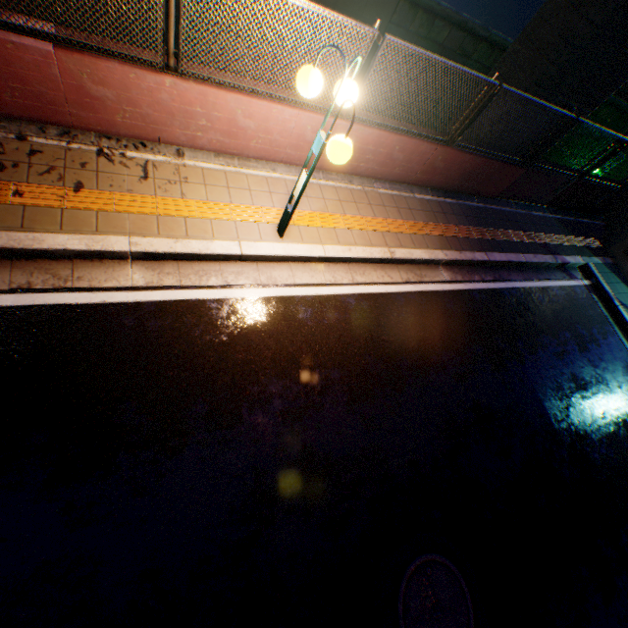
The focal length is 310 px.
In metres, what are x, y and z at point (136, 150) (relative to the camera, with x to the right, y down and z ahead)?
(-2.57, -2.37, 4.56)

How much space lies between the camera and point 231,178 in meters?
5.05

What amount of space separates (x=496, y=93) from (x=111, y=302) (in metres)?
6.83

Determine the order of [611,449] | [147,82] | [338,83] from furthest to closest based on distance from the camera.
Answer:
1. [611,449]
2. [147,82]
3. [338,83]

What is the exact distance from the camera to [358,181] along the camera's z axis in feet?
20.8

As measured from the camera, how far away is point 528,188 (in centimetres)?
850

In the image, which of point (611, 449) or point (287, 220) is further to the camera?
point (611, 449)

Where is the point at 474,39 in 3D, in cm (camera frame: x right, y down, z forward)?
(894, -1529, 1750)

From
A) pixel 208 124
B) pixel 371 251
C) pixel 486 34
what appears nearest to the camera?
pixel 208 124

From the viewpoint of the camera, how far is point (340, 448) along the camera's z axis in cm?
397

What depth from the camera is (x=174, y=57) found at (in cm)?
395

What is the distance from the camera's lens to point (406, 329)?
5348 millimetres

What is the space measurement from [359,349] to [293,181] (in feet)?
10.6

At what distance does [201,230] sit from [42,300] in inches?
77.9

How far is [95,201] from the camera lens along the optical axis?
3963 millimetres

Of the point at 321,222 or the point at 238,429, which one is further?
the point at 321,222

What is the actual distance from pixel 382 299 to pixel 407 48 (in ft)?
11.9

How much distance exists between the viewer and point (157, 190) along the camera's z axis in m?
4.40

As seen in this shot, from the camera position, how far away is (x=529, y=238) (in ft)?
26.8

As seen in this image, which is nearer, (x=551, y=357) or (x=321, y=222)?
(x=321, y=222)

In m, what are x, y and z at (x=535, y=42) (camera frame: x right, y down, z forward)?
(5.14, -6.31, 7.30)

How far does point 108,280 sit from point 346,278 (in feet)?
11.2

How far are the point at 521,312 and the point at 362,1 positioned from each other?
16759mm
